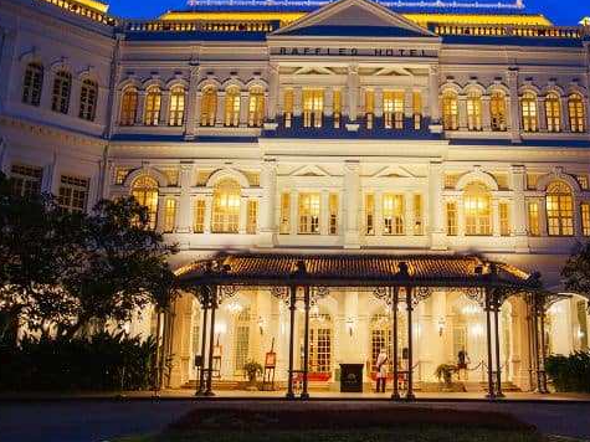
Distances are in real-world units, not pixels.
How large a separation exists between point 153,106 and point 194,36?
13.6ft

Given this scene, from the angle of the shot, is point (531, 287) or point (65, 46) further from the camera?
point (65, 46)

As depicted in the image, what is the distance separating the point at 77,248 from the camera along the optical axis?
2578cm

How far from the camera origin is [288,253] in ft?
93.2

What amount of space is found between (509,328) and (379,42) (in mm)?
15156

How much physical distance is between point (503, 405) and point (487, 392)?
358 centimetres

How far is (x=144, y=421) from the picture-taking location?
15643 mm

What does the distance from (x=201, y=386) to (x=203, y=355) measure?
3.58 feet

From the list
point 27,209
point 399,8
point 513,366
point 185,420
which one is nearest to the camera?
point 185,420

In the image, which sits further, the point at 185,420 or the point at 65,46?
the point at 65,46

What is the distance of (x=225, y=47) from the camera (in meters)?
32.1

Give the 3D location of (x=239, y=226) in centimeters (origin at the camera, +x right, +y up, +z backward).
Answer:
(-255, -25, -2969)

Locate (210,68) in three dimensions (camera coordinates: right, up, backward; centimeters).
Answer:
(-417, 765, -3208)

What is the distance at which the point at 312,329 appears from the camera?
94.6 ft

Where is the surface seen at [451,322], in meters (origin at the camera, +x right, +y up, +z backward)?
(7.20, -4.65, -28.26)

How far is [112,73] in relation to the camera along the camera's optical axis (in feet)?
106

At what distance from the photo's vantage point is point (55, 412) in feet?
58.5

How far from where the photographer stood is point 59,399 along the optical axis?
2189cm

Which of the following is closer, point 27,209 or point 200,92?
point 27,209

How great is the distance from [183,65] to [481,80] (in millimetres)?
15068

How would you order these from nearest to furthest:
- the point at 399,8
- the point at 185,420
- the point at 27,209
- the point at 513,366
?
the point at 185,420
the point at 27,209
the point at 513,366
the point at 399,8

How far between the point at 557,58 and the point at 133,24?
71.9 ft

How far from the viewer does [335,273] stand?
937 inches
